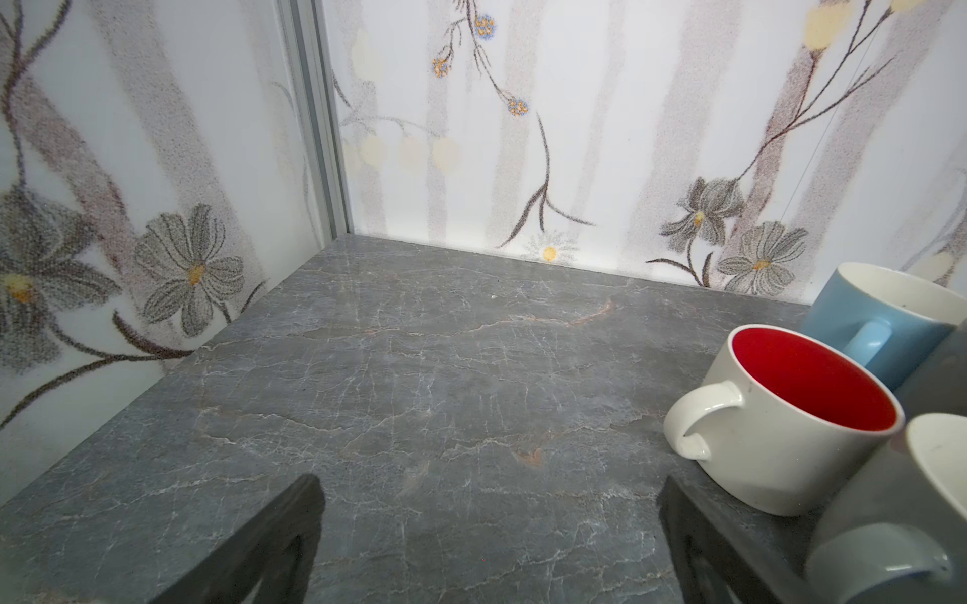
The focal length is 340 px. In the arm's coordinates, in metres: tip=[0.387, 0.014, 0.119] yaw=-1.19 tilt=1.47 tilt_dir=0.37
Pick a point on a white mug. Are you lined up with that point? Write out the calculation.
White mug: at (783, 420)
Spot straight below the gripper: below the picture
Offset right in the picture ≈ 0.159 m
Offset up in the picture ≈ 0.063 m
Picture right, in the arm's axes = (cos(yaw), sin(yaw)) = (cos(-1.19), sin(-1.19)) = (0.372, -0.928)
Picture up, in the arm's axes = (-sin(yaw), cos(yaw)) = (0.928, 0.372)
Move = offset right · picture right + offset up · picture up = 0.159 · (0.372, -0.928) + 0.063 · (0.928, 0.372) = (0.118, -0.124) m
Goal = tip + move = (0.387, 0.014) + (0.118, -0.124) = (0.505, -0.110) m
Distance to move = √(0.118² + (-0.124)²) = 0.171 m
Lined up (within 0.02 m)? 0.171 ≥ 0.02, so no
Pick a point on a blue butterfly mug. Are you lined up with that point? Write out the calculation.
Blue butterfly mug: at (884, 315)
Spot straight below the gripper: below the picture
Offset right in the picture ≈ 0.268 m
Offset up in the picture ≈ 0.130 m
Picture right, in the arm's axes = (cos(yaw), sin(yaw)) = (cos(-1.19), sin(-1.19)) = (0.372, -0.928)
Picture up, in the arm's axes = (-sin(yaw), cos(yaw)) = (0.928, 0.372)
Move = offset right · picture right + offset up · picture up = 0.268 · (0.372, -0.928) + 0.130 · (0.928, 0.372) = (0.220, -0.200) m
Goal = tip + move = (0.387, 0.014) + (0.220, -0.200) = (0.607, -0.186) m
Distance to move = √(0.220² + (-0.200)²) = 0.297 m
Lined up (within 0.02 m)? 0.297 ≥ 0.02, so no
